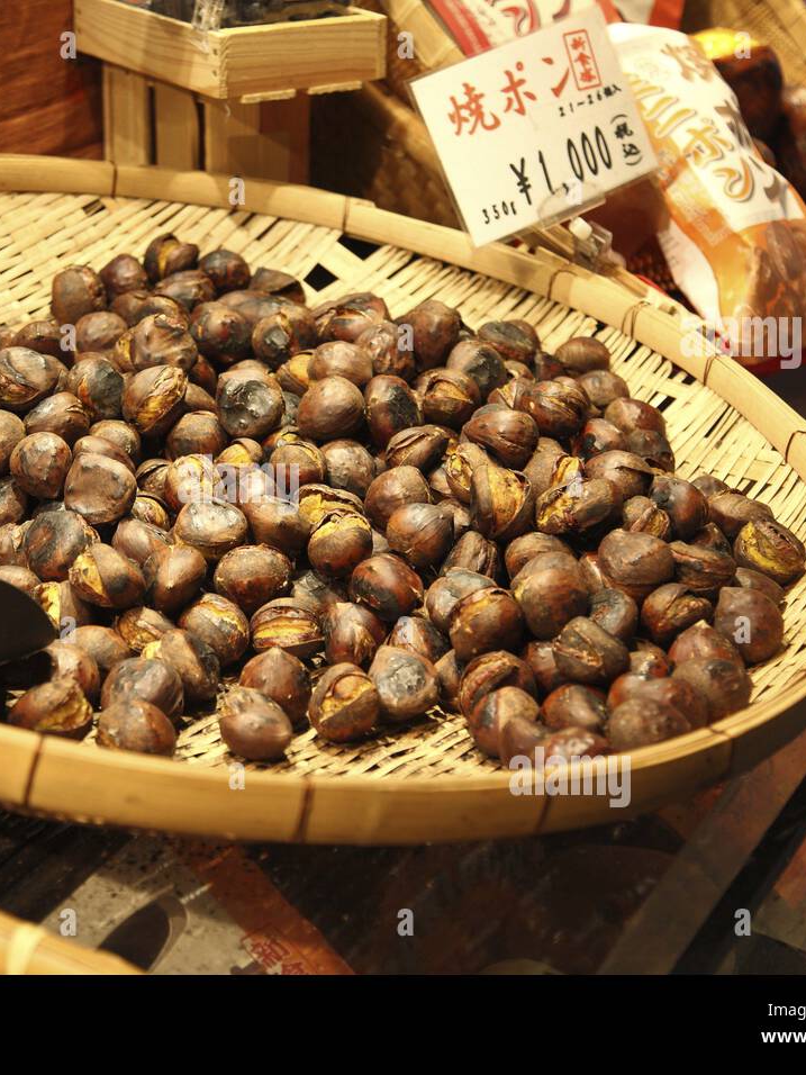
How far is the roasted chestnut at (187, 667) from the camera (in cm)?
58.6
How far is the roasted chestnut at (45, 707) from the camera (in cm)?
53.9
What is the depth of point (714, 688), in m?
0.56
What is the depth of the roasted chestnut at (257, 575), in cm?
62.8
